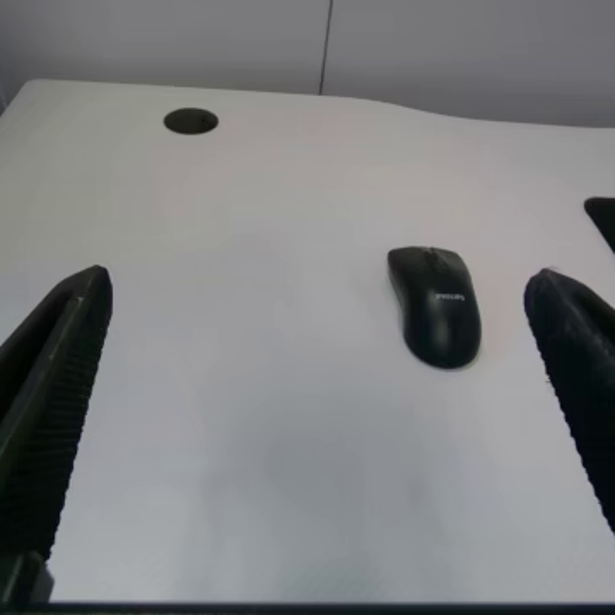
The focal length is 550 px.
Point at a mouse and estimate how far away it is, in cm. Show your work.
Pixel: (436, 303)
Edge pixels: (401, 314), (476, 296)
Span in pixels = √((476 − 401)² + (314 − 296)²) = 77 px
Real span ≈ 5.3 cm
Distance from the camera = focal length × real span / span in pixels = 550 × 5.3 / 77 = 37.9 cm
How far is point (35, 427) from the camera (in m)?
0.08
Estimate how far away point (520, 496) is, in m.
0.32
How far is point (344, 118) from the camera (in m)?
0.63
